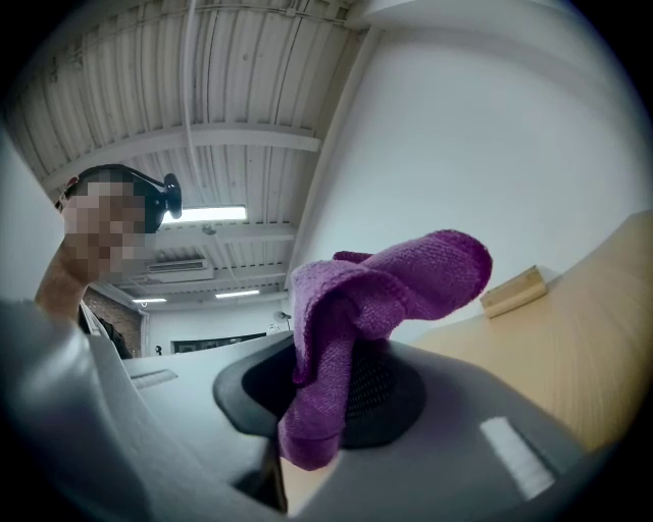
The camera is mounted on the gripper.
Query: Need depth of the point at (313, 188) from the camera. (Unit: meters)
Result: About 1.85 m from the camera.
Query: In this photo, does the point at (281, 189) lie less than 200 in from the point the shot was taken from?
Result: Yes.
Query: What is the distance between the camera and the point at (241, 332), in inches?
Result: The point at (241, 332) sits about 149 in away.
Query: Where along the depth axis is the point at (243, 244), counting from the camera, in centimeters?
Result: The point at (243, 244) sits about 297 cm away.
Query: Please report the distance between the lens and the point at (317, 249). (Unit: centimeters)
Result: Around 216 cm.
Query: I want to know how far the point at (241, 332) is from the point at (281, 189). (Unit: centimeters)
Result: About 395 cm apart.
